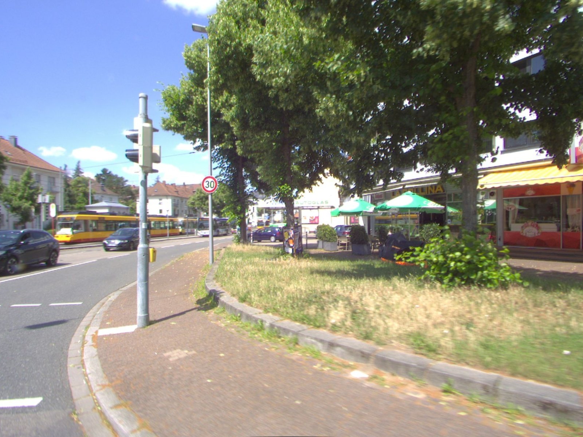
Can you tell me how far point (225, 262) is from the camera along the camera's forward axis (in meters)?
10.9

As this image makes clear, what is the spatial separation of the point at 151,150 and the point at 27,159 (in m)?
59.6

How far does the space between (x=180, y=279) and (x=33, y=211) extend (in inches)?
1398

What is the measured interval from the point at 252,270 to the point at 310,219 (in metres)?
60.5

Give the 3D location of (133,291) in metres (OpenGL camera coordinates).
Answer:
(-3.53, -1.58, -7.95)

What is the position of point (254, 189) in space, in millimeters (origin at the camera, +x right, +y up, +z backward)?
(-2319, 1706, -22272)

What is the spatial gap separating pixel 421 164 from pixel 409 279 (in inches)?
95.4

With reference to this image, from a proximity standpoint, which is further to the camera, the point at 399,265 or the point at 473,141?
the point at 399,265

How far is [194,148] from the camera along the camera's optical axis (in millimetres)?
20789

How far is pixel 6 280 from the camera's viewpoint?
10221mm

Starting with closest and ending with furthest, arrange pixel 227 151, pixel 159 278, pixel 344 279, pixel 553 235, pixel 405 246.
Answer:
pixel 344 279 → pixel 159 278 → pixel 405 246 → pixel 553 235 → pixel 227 151

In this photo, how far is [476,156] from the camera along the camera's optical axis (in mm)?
6549

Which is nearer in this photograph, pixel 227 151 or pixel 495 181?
pixel 495 181

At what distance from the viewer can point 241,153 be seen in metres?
17.9

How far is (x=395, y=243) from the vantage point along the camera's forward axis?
37.3 feet

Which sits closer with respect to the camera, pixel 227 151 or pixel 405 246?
pixel 405 246

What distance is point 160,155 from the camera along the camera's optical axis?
531 cm

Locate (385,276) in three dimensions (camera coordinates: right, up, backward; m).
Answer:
(2.19, -1.31, -8.32)

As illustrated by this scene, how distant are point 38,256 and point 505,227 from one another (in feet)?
63.9

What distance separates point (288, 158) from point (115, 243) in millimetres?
16443

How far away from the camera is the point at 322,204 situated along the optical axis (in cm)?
3980

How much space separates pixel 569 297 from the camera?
18.1 feet

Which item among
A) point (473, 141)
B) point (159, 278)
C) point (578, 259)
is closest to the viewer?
point (473, 141)
